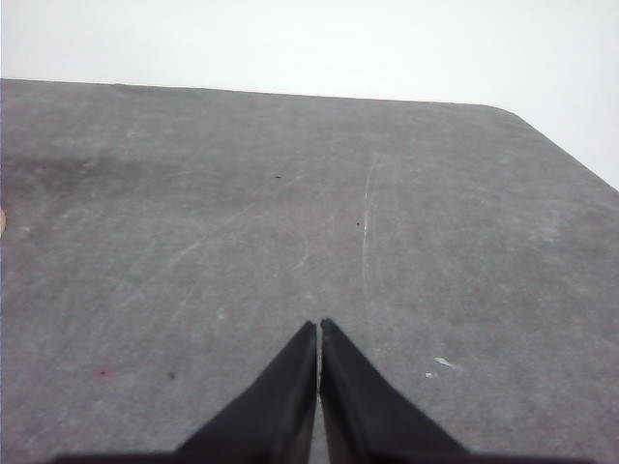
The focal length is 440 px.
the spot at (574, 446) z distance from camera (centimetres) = 22.4
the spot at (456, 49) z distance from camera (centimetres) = 66.3
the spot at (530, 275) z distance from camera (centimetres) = 34.5
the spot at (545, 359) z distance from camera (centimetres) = 27.3
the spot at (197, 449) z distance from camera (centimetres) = 6.7
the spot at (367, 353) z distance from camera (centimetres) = 26.5
